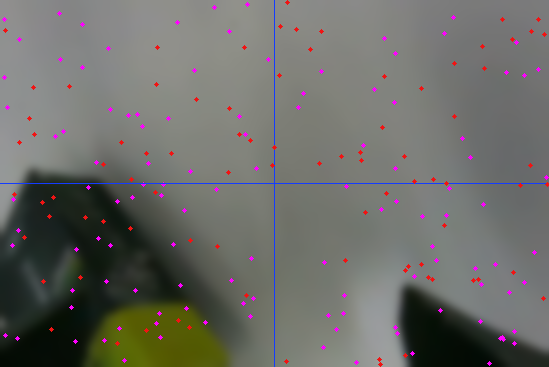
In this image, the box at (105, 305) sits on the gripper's left.
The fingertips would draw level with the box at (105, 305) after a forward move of 70 millimetres.
